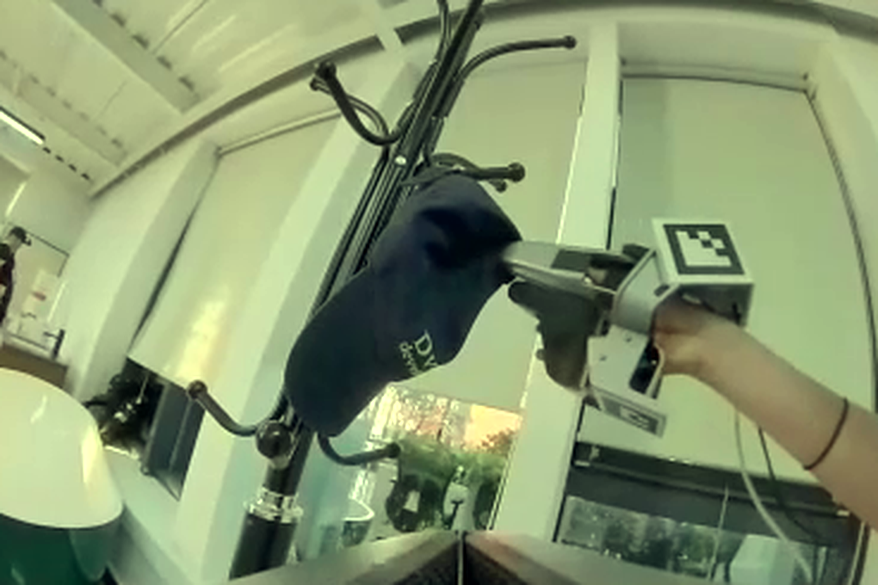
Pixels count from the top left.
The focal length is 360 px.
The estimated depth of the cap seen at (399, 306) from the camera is 27.5 centimetres.
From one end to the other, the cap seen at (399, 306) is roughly 25.3 centimetres.
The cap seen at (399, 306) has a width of 10.7 centimetres.
